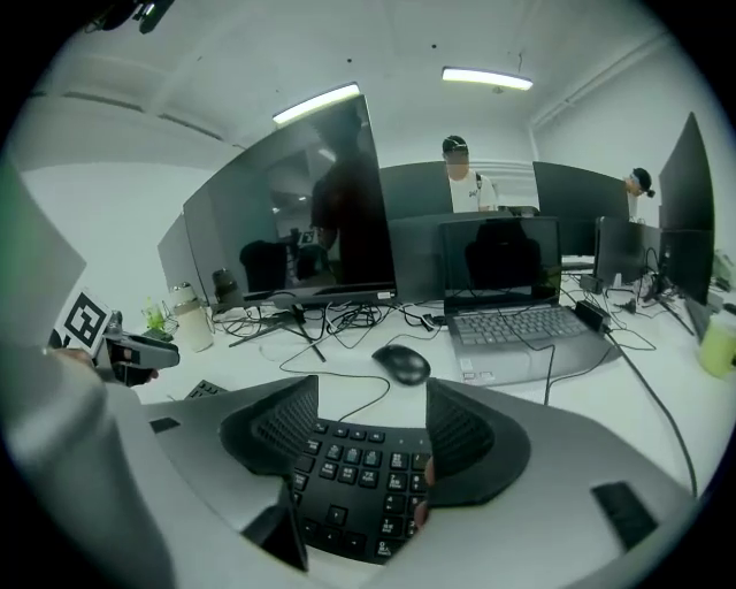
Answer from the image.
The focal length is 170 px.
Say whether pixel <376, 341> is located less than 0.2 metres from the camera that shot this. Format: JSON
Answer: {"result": false}
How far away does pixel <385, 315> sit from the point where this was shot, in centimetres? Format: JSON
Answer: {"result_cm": 46.0}
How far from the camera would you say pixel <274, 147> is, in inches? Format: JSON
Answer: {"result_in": 9.8}
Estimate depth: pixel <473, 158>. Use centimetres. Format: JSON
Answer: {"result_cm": 236.4}
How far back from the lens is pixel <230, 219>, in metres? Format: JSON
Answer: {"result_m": 0.327}
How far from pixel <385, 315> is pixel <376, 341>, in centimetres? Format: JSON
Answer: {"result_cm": 11.2}
